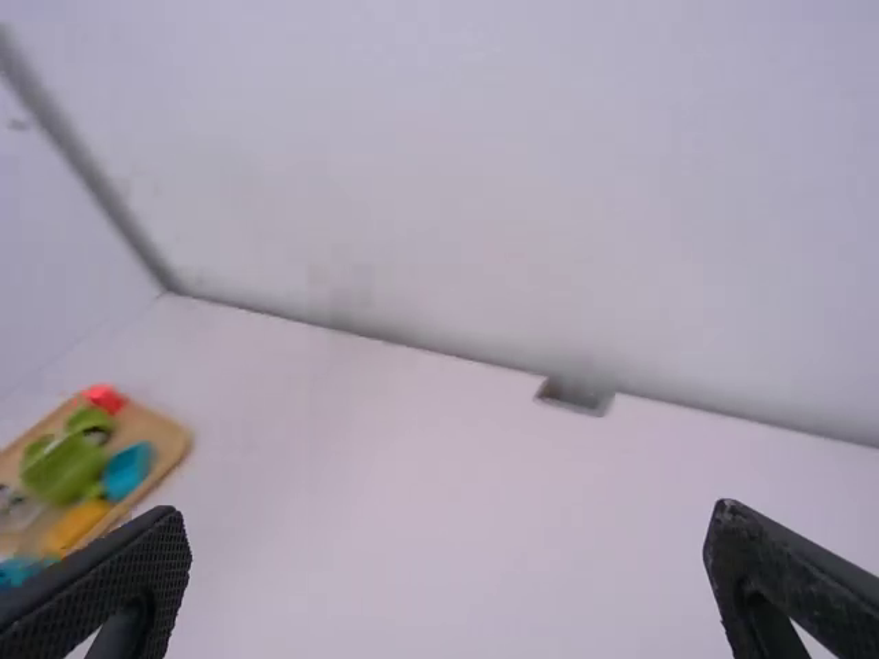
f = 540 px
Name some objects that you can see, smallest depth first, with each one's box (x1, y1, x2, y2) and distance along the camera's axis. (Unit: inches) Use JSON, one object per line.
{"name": "yellow toy", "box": [43, 500, 111, 557], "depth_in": 19.9}
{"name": "green toy", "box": [19, 405, 115, 505], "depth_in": 20.9}
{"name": "blue toy", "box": [102, 442, 152, 502], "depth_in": 21.2}
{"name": "wooden tray", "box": [0, 395, 191, 556], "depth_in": 23.0}
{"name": "red toy", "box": [84, 384, 126, 415], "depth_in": 25.3}

